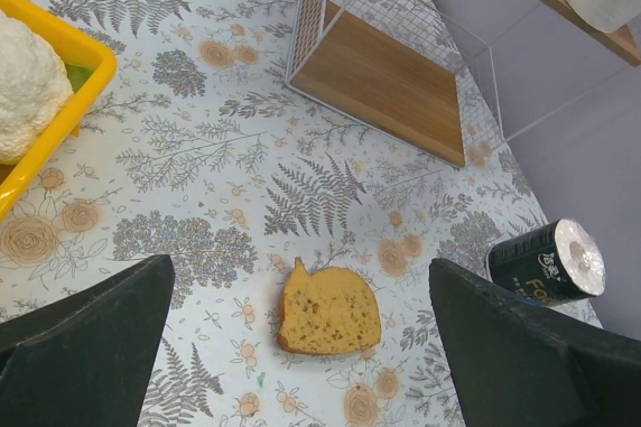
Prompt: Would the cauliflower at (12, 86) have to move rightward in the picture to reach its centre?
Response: yes

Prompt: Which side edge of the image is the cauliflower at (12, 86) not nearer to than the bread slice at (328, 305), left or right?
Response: right

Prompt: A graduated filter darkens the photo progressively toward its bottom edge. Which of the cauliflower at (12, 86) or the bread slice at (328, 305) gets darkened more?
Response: the bread slice

